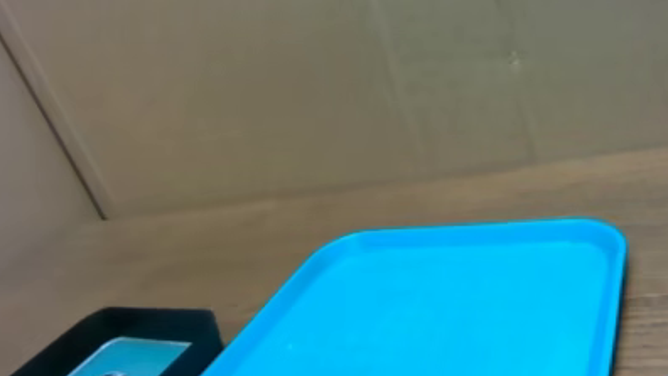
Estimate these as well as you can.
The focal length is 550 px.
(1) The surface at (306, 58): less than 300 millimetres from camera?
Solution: No
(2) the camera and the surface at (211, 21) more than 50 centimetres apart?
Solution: Yes
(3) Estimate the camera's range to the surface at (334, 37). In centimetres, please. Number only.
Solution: 67.2
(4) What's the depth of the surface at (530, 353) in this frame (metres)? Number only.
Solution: 0.341
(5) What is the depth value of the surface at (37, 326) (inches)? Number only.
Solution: 27.8
